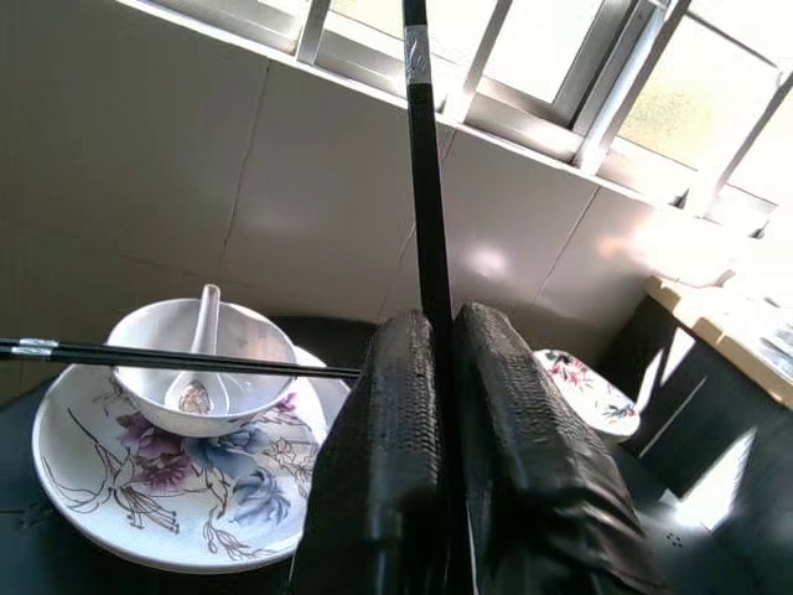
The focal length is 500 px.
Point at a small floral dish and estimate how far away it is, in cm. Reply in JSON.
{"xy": [595, 391], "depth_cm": 59.0}
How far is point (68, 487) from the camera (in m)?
0.28
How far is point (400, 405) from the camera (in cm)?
6.4
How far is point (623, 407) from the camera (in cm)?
56.5
